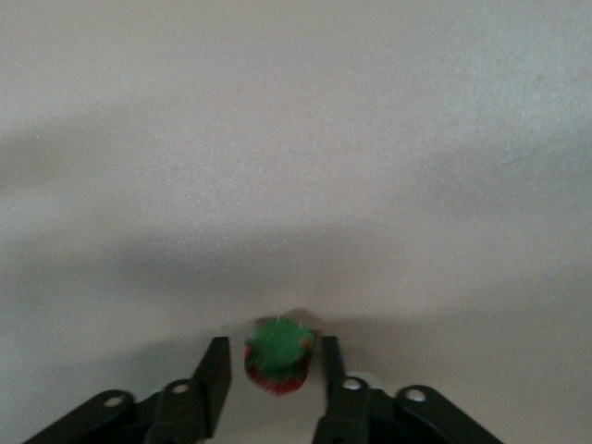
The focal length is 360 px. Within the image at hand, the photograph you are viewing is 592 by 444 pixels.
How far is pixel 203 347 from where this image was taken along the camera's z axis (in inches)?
7.03

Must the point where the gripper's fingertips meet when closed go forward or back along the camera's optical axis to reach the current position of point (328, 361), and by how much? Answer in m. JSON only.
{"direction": "back", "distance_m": 0.030}

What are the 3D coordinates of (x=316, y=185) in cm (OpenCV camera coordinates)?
(0.8, -1.7, 15.9)

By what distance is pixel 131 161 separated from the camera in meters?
0.176

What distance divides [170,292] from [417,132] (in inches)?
5.46

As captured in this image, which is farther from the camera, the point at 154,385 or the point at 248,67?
the point at 154,385

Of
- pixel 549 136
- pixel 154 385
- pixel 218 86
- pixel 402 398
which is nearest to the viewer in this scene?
pixel 402 398

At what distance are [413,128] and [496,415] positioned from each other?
13.0cm

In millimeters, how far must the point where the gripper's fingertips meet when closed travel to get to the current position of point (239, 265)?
44

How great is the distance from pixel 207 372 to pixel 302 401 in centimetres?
6.6

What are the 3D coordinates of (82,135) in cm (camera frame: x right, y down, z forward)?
(-10.9, -4.5, 18.0)

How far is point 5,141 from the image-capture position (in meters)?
0.188

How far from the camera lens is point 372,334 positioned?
0.531 feet

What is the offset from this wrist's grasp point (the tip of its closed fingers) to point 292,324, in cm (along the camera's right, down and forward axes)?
(0.8, -1.5, -0.5)

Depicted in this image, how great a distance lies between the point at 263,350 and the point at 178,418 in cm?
6.0

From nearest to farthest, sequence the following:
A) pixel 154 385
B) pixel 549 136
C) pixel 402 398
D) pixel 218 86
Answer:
pixel 402 398 → pixel 549 136 → pixel 218 86 → pixel 154 385

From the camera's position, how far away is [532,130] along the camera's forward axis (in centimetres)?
14.0

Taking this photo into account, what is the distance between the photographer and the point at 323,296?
164mm

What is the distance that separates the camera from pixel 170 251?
17.7cm

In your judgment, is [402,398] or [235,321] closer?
[402,398]

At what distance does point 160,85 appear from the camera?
0.168 meters

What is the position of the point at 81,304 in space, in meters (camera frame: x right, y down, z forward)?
(-0.117, 0.044, 0.191)

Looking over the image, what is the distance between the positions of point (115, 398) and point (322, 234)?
0.321 ft

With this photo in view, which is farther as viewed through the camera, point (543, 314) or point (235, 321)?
point (235, 321)

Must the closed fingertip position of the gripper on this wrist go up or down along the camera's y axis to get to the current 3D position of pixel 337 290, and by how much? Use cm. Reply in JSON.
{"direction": "up", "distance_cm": 2.9}

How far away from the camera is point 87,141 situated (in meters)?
0.179

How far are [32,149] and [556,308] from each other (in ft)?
0.851
